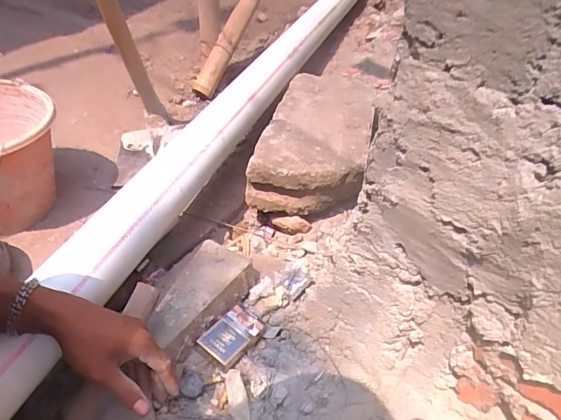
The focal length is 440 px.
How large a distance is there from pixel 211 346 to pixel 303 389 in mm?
138

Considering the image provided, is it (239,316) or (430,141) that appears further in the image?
(239,316)

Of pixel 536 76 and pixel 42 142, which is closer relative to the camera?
pixel 536 76

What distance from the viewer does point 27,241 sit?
75.0cm

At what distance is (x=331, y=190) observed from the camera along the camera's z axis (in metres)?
0.75

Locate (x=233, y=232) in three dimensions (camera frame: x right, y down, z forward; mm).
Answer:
(-88, 42, 811)

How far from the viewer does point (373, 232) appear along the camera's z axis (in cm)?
47.6

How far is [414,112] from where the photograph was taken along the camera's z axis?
1.216ft

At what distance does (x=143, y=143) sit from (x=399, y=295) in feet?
2.30

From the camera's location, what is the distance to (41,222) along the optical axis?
2.584 feet

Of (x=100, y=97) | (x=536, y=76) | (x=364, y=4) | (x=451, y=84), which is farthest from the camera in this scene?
(x=364, y=4)

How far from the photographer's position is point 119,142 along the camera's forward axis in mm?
981

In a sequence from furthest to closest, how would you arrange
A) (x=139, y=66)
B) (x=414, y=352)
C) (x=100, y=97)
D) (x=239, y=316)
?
1. (x=100, y=97)
2. (x=139, y=66)
3. (x=239, y=316)
4. (x=414, y=352)

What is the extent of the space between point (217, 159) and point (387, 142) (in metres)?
0.40

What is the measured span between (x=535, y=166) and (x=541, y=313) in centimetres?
12.8

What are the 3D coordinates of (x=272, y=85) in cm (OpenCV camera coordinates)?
(-1.6, -25.4, 90.7)

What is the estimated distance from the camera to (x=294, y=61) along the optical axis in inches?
41.19

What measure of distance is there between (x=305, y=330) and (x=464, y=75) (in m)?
0.43

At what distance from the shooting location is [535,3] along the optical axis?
0.29 metres

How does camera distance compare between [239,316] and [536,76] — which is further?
[239,316]

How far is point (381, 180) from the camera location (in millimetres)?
429

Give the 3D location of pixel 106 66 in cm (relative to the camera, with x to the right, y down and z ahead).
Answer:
(-50.3, -41.5, 124.7)

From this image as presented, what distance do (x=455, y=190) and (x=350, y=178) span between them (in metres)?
0.37
